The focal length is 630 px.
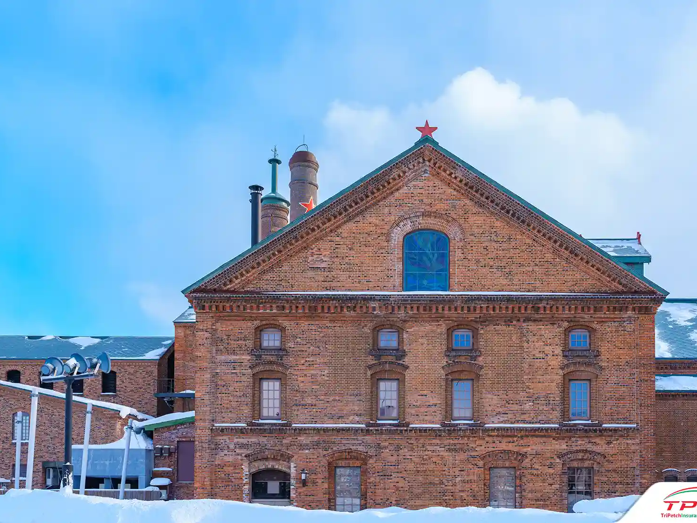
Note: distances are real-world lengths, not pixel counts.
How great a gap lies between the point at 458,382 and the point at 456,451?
7.09ft

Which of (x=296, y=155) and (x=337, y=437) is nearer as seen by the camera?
(x=337, y=437)

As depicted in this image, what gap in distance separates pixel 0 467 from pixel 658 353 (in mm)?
29585

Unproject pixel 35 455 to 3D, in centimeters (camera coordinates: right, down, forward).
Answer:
(-1427, 885, 2866)

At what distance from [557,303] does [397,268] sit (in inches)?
207

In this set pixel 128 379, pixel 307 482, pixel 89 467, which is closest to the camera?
pixel 307 482

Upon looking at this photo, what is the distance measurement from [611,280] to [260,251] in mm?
11418

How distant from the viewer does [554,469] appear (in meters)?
19.7

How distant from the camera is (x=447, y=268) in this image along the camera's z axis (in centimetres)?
2062

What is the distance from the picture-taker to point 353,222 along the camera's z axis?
20.8 meters

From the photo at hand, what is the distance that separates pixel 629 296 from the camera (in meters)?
20.1

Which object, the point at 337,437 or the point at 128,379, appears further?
the point at 128,379

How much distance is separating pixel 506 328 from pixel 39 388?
22189 mm

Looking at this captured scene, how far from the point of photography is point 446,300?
20201mm

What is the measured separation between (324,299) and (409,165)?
528 centimetres

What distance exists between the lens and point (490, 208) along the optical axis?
20.7 m

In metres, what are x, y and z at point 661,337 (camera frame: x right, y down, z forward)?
(12.53, 3.04, 25.01)

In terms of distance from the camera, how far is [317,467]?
784 inches

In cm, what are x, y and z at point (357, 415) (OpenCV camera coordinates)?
(30, 494, 2006)

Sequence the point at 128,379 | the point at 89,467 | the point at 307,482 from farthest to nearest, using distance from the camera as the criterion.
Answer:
the point at 128,379 → the point at 89,467 → the point at 307,482

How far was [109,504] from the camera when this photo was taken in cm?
1313

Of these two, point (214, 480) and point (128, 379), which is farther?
point (128, 379)

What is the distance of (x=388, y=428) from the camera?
19.9 m
